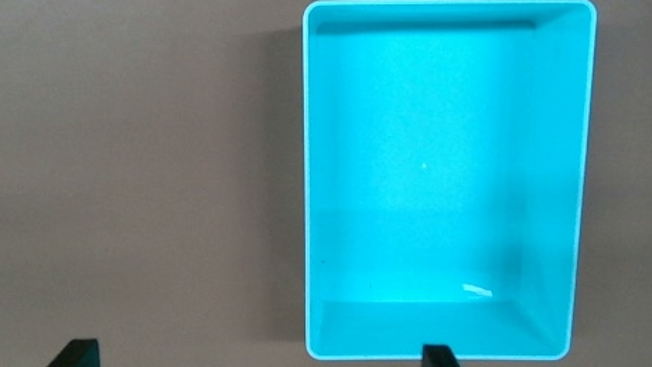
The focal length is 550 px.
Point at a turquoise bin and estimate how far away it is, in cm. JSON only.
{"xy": [446, 3], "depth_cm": 43.5}
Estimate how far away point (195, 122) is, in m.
0.565
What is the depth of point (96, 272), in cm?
59.4
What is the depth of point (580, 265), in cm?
57.2
